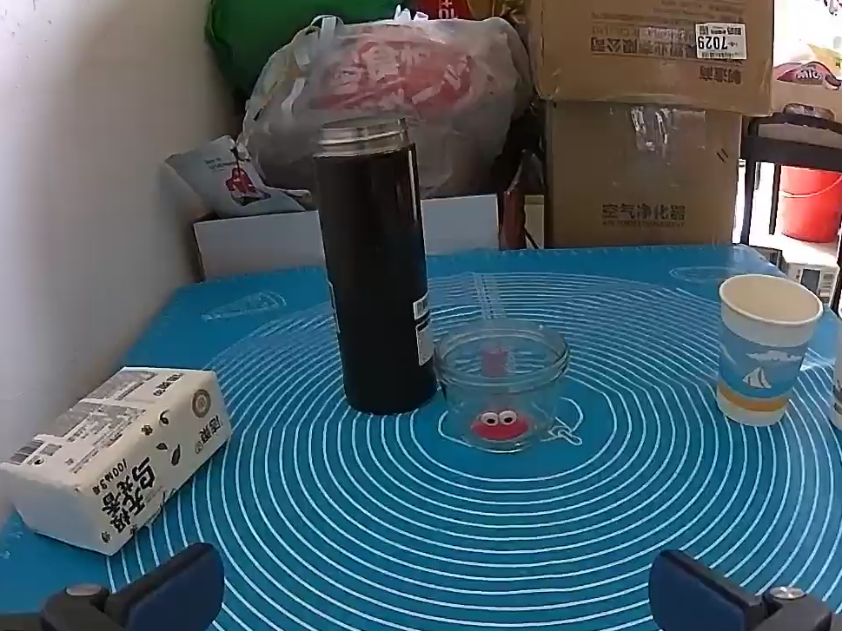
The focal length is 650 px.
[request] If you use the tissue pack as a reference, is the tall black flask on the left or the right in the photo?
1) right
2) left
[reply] 1
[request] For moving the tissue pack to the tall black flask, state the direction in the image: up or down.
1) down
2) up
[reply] 2
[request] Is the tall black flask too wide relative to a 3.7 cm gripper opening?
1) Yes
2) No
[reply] 1
